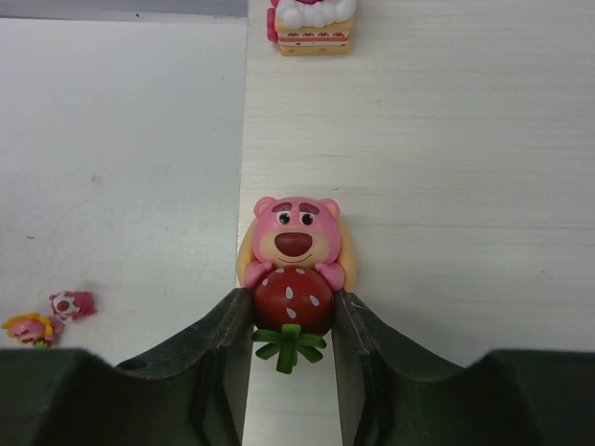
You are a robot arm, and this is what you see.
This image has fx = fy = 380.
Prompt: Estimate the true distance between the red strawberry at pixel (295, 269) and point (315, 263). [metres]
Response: Estimated: 0.012 metres.

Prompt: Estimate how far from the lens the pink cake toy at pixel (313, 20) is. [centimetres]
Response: Around 16.9 centimetres.

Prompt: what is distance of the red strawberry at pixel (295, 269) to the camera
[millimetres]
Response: It's roughly 134 millimetres from the lens.

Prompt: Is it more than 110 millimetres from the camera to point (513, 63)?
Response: Yep

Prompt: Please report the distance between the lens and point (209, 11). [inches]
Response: Depth: 22.9 inches.

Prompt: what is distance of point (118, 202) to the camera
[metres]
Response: I'd estimate 0.549 metres.

